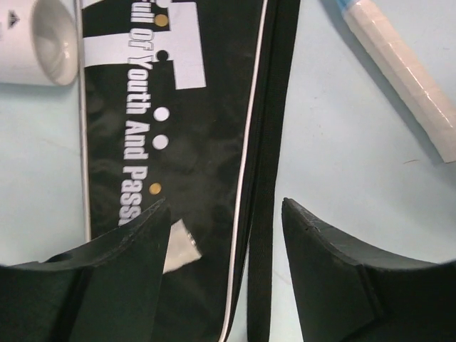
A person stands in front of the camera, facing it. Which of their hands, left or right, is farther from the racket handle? right
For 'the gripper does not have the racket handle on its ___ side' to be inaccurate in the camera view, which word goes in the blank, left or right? right
